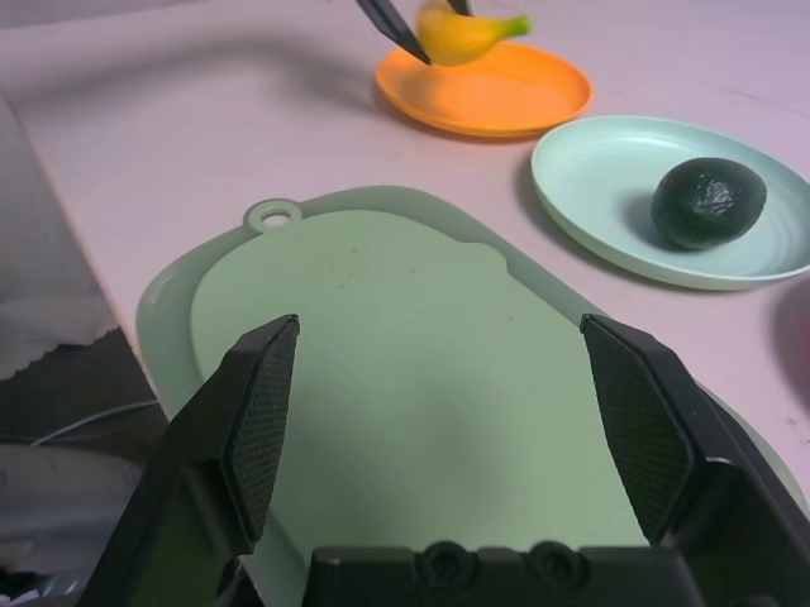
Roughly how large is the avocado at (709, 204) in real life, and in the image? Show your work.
True size ≈ 5.2 cm
Edge pixels: (709, 158), (709, 247)
Apparent size = 247 − 158 = 89 px
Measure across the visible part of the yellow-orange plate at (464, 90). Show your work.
True size ≈ 19.1 cm
Edge pixels: (381, 90), (591, 90)
Apparent size = 591 − 381 = 210 px
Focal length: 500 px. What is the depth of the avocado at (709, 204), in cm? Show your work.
Distance from the camera = focal length × true size / apparent size = 500 × 5.2 / 89 = 29.2 cm
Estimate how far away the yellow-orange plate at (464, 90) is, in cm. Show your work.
Distance from the camera = focal length × true size / apparent size = 500 × 19.1 / 210 = 45.5 cm
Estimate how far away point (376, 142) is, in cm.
41.0
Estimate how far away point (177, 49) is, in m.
0.536
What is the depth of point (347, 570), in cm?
6.2
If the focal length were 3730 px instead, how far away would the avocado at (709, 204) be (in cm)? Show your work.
Distance from the camera = focal length × true size / apparent size = 3730 × 5.2 / 89 = 217.9 cm
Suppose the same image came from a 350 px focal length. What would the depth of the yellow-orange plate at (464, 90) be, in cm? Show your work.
Distance from the camera = focal length × true size / apparent size = 350 × 19.1 / 210 = 31.8 cm
